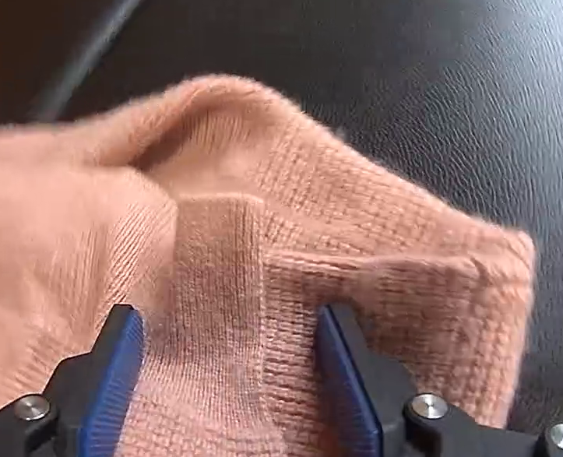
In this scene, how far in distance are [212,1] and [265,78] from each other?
4.11 inches

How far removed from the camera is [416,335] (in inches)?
4.41

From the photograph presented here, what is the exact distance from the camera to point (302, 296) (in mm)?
128

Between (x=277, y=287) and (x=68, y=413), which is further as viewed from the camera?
(x=277, y=287)

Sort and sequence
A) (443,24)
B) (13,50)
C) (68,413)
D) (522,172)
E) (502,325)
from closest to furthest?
(68,413) → (502,325) → (522,172) → (443,24) → (13,50)

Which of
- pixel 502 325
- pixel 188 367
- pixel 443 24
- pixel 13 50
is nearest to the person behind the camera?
pixel 502 325

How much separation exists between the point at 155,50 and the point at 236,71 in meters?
0.08

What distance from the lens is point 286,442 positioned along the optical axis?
0.11m

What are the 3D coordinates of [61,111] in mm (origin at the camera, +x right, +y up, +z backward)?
(-146, 77, -288)

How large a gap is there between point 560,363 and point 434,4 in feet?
0.60

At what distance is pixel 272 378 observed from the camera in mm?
120

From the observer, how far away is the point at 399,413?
0.270 feet

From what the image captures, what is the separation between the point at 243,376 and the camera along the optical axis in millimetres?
122

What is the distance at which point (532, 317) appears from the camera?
137mm

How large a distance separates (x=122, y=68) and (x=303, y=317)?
0.23 metres

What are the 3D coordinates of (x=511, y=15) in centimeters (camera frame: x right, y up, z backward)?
(11.8, 10.2, -20.1)

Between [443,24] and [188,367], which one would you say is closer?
[188,367]

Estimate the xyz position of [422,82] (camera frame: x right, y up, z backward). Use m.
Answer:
(0.063, 0.063, -0.199)

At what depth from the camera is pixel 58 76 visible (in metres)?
0.32

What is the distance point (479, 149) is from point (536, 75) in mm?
49

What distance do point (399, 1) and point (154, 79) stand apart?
0.489ft

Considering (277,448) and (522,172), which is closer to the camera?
(277,448)

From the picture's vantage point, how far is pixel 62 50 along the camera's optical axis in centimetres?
34.0
